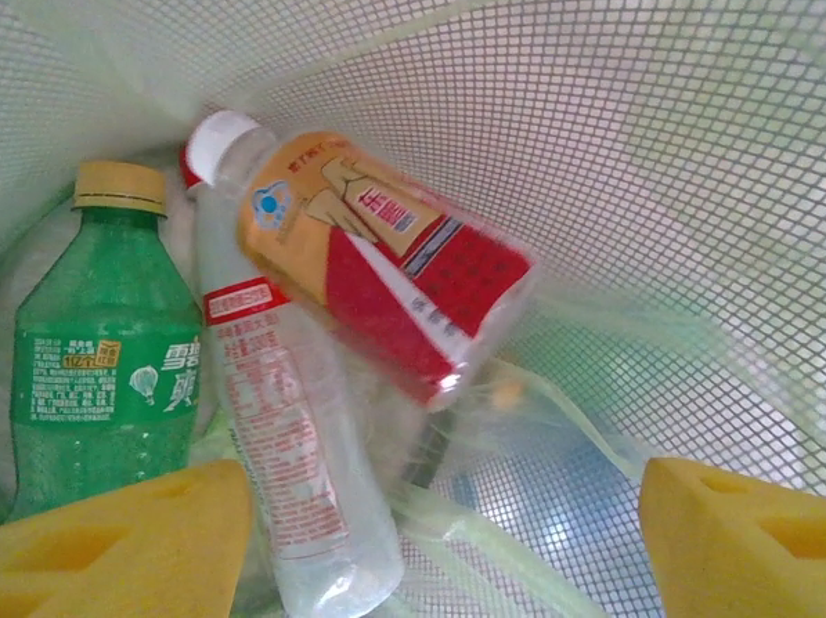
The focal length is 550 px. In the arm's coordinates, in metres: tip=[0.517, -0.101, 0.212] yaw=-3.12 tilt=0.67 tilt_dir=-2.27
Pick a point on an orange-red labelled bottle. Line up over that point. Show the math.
Orange-red labelled bottle: at (379, 266)
Spot straight below the gripper: (285, 389)
Error right in the image: about 0.014 m
Error up in the image: about 0.044 m
Image right, in the arm's axes = (cos(yaw), sin(yaw)) = (cos(-3.12), sin(-3.12)) = (-1.000, -0.022)
Image up, in the arm's axes = (-sin(yaw), cos(yaw)) = (0.022, -1.000)
Move = error right * image right + error up * image up = 0.014 * (-1.000, -0.022) + 0.044 * (0.022, -1.000) = (-0.013, -0.044) m
Target = tip + move = (0.517, -0.101) + (-0.013, -0.044) = (0.504, -0.145) m
Distance to move = sqrt((-0.013)^2 + (-0.044)^2) = 0.046 m
Lined up already (within 0.02 m)? 0.046 >= 0.02, so no
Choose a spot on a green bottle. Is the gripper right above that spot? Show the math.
Green bottle: at (103, 357)
Spot straight below the gripper: (285, 389)
Error right in the image: about -0.062 m
Error up in the image: about 0.016 m
Image right, in the arm's axes = (cos(yaw), sin(yaw)) = (cos(-3.12), sin(-3.12)) = (-1.000, -0.022)
Image up, in the arm's axes = (-sin(yaw), cos(yaw)) = (0.022, -1.000)
Move = error right * image right + error up * image up = -0.062 * (-1.000, -0.022) + 0.016 * (0.022, -1.000) = (0.062, -0.015) m
Target = tip + move = (0.517, -0.101) + (0.062, -0.015) = (0.579, -0.116) m
Distance to move = sqrt(0.062^2 + (-0.015)^2) = 0.064 m
Lined up (within 0.02 m)? 0.064 >= 0.02, so no
